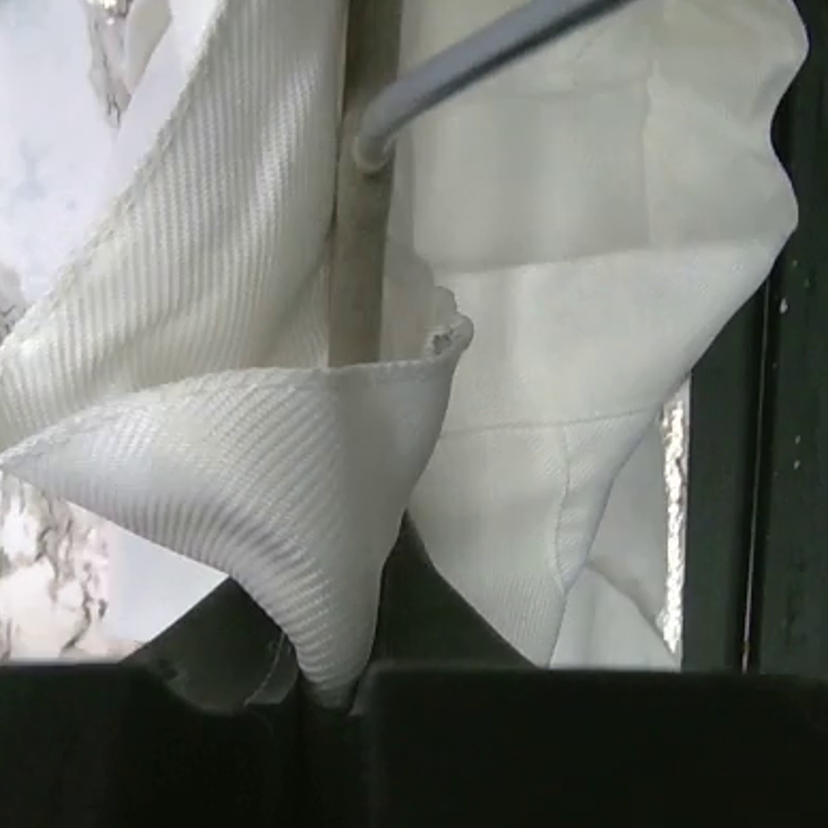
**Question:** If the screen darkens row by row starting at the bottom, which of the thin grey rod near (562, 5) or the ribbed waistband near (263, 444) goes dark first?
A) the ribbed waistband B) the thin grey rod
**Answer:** A

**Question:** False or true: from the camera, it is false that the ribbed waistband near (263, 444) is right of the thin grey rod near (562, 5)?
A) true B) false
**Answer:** A

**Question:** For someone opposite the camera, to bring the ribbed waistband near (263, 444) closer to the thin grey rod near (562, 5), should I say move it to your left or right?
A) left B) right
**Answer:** A

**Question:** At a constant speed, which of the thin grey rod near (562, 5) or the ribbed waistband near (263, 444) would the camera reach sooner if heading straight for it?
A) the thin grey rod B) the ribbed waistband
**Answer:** B

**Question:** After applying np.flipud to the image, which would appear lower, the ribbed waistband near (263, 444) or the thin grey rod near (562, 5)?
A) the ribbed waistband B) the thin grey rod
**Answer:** B

